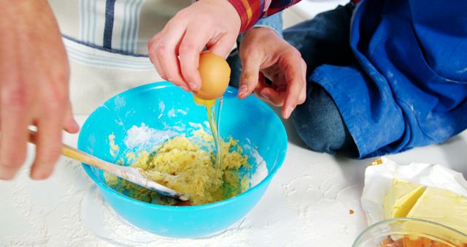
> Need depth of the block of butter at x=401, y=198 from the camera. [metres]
~0.807 m.
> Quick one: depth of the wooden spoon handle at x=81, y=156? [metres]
~0.716 m.
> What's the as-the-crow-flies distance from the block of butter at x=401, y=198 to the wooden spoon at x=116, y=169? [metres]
~0.353 m.
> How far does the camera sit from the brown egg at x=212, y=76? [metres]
~0.717 m.
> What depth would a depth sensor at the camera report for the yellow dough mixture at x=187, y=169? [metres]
~0.869 m.
